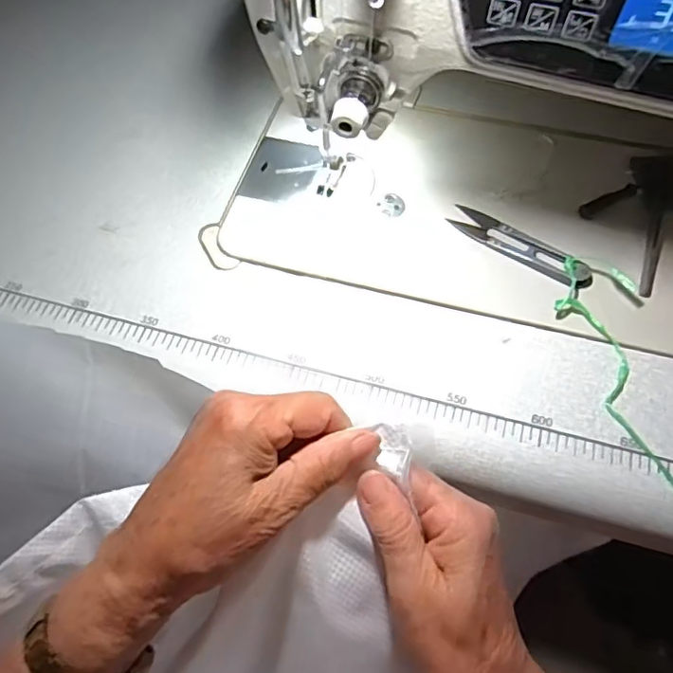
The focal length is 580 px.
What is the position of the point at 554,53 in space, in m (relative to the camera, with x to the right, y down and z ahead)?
(0.095, -0.123, 0.252)

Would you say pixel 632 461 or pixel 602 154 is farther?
pixel 602 154

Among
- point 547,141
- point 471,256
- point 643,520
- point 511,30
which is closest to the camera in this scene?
point 511,30

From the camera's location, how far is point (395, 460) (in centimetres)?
27.3

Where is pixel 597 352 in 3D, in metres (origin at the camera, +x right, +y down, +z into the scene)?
(0.160, 0.010, 0.355)

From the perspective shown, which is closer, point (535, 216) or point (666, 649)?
point (535, 216)

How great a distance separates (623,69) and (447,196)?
17.4 cm

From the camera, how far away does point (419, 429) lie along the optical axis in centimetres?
34.1

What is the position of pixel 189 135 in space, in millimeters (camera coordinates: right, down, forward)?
(-115, -158, 454)

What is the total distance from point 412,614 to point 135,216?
0.321 m

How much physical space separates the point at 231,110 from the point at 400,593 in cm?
37.9

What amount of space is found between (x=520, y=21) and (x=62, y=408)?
1.051 ft

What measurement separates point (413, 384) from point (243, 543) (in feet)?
0.500

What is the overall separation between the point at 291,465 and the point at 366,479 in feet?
0.132

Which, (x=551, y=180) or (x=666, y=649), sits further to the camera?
(x=666, y=649)

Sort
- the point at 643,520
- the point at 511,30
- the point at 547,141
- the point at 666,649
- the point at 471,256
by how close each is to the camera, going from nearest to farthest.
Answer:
1. the point at 511,30
2. the point at 643,520
3. the point at 471,256
4. the point at 547,141
5. the point at 666,649

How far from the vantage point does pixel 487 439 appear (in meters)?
0.334

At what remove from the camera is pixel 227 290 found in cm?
38.5

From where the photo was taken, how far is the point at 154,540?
0.761 feet

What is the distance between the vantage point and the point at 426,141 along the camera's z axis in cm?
44.0

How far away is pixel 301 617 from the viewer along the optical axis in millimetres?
281

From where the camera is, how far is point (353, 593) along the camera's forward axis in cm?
28.0

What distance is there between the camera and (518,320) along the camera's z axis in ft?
1.210
